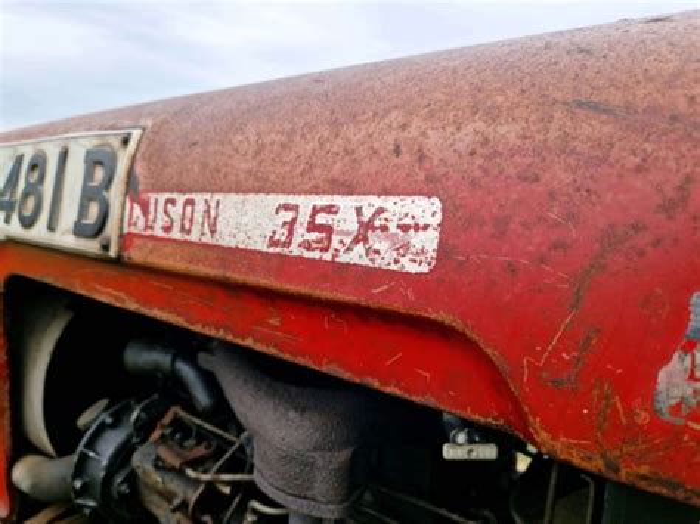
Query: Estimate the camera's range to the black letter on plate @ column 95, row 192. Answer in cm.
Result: 88.8
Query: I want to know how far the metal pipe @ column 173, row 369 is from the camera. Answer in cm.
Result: 99.5
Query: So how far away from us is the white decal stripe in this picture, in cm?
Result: 71.3
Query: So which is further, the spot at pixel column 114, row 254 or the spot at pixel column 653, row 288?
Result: spot at pixel column 114, row 254
